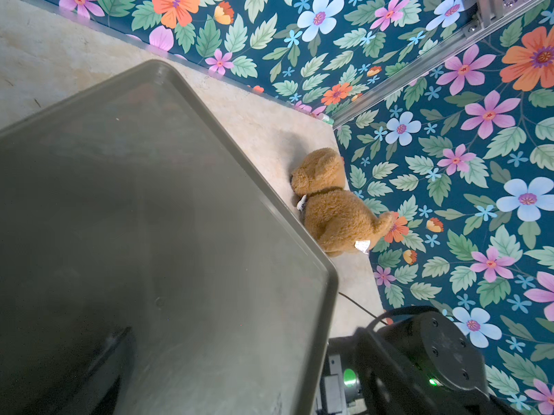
**Let me know the depth of pixel (252, 394). Round it.**
around 13 cm

**Of pixel (38, 196) and pixel (166, 331), which one is farther from the camera?**
pixel (166, 331)

**Which would the camera see as farther away: pixel (188, 338) or pixel (241, 94)?**
pixel (241, 94)

**Which has the larger distance to the camera, pixel (126, 320) or pixel (490, 334)?**
pixel (490, 334)

**Length of the straight line joining pixel (126, 320) and pixel (38, 196)? Round it.**
around 6 cm

**Distance of pixel (241, 94) relative to pixel (188, 338)? Round it.**
around 51 cm

**Please compute the straight-line distance between pixel (490, 334) and pixel (252, 394). Round it.**
around 74 cm

